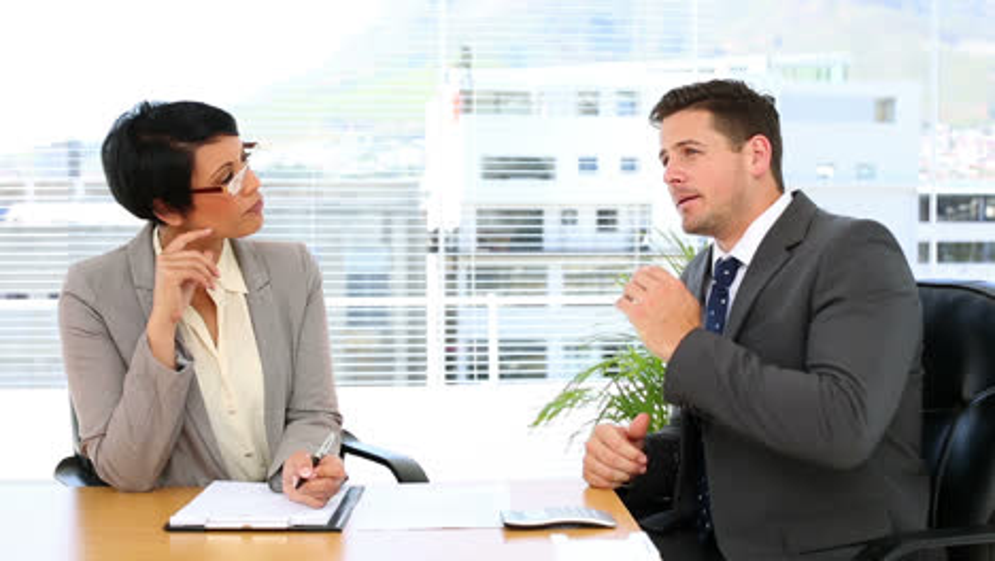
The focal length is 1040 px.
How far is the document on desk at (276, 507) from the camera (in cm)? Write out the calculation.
Edge pixels: (182, 506), (355, 506)
Actual size ≈ 27.8 cm
Size in pixels = 355 - 182 = 173 px
Distance = focal length * actual size / size in pixels = 1040 * 27.8 / 173 = 167.1 cm
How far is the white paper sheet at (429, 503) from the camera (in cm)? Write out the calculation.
Edge pixels: (354, 508), (512, 504)
Actual size ≈ 26.1 cm
Size in pixels = sqrt((512 - 354)^2 + (508 - 504)^2) = 158 px
Distance = focal length * actual size / size in pixels = 1040 * 26.1 / 158 = 171.8 cm
